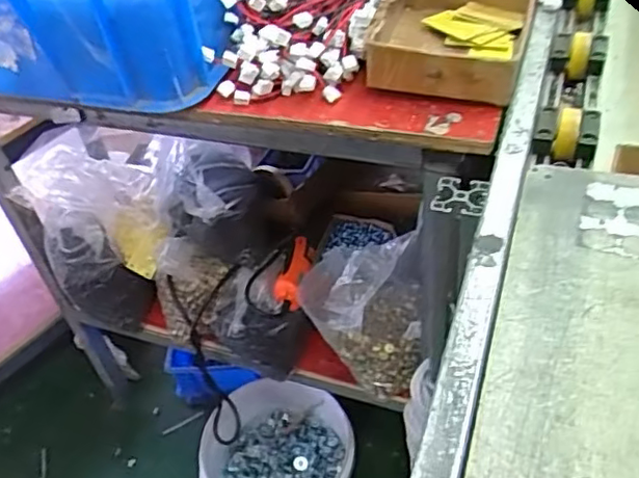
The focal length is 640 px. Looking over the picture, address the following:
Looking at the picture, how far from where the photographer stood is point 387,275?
70.9 cm

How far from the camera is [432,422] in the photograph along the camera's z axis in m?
0.348

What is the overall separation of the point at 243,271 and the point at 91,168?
25.7 cm

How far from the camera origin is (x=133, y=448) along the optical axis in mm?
1229

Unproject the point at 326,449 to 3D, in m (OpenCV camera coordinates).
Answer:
(0.012, 0.356, 1.093)

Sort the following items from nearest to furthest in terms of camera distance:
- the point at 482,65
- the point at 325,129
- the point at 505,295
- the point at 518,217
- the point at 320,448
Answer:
1. the point at 505,295
2. the point at 518,217
3. the point at 482,65
4. the point at 325,129
5. the point at 320,448

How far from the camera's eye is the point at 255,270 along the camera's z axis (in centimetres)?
94.7

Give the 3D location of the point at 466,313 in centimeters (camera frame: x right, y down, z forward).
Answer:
(9.0, 4.6, 39.9)

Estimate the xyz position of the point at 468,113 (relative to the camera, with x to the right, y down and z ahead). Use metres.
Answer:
(0.132, -0.112, 0.575)

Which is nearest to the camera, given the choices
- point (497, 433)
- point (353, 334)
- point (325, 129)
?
point (497, 433)

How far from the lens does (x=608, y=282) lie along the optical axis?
1.347 ft

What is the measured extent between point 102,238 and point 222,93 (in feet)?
1.347

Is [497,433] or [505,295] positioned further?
[505,295]

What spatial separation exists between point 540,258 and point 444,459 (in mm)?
161

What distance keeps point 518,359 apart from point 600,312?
0.064m

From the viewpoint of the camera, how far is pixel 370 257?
2.377 ft

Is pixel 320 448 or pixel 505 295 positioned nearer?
pixel 505 295

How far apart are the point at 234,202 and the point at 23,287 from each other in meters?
0.731

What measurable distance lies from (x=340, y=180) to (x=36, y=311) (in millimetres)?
756

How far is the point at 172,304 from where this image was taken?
3.145 feet

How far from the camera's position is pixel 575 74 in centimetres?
68.0

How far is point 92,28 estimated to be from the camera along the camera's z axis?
577 mm

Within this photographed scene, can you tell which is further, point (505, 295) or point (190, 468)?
point (190, 468)
